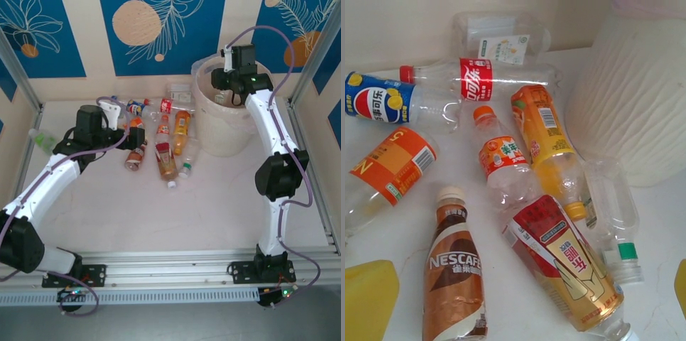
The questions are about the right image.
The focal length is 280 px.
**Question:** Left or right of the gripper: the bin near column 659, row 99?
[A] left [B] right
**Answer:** B

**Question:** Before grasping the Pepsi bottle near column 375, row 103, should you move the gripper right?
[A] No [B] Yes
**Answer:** A

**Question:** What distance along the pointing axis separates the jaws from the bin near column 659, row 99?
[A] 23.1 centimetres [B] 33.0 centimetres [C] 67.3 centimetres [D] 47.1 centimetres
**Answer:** A

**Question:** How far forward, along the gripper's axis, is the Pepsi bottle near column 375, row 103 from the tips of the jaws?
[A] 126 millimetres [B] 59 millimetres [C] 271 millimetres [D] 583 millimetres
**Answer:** C

